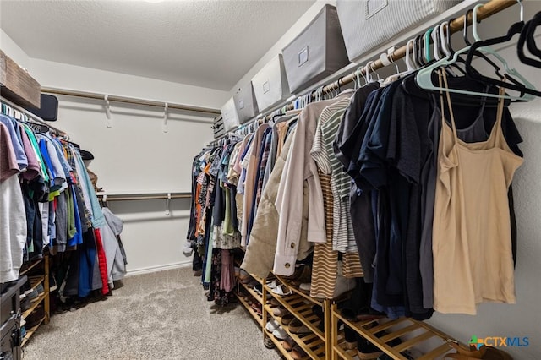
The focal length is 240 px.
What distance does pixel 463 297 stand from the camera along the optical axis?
581mm

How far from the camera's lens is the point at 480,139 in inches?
27.1

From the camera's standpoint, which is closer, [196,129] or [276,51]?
[276,51]

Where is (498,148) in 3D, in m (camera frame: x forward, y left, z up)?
(0.67, -0.63, 0.09)

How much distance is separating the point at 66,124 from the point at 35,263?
155cm

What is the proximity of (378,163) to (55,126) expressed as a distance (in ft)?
10.8

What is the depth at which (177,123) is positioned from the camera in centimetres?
321

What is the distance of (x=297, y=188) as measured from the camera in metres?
0.91

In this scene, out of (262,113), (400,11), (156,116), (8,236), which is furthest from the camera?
(156,116)

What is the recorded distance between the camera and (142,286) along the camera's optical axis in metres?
2.64

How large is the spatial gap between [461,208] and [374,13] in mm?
736

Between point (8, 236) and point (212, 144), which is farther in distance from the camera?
point (212, 144)

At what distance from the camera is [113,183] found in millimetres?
2873

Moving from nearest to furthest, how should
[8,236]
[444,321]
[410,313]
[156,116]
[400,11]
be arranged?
[410,313] < [400,11] < [444,321] < [8,236] < [156,116]

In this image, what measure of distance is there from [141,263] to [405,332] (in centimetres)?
299

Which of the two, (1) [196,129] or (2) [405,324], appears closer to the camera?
(2) [405,324]

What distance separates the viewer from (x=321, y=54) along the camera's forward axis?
1.18 metres

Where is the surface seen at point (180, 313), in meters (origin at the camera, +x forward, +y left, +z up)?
(2.05, 0.76, -1.13)

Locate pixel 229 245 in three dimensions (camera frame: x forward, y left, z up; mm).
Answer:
(1836, 310, -496)

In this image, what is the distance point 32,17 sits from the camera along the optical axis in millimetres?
1863

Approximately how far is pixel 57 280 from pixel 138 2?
2.47m

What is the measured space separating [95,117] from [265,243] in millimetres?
2834

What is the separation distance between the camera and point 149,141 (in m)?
3.06
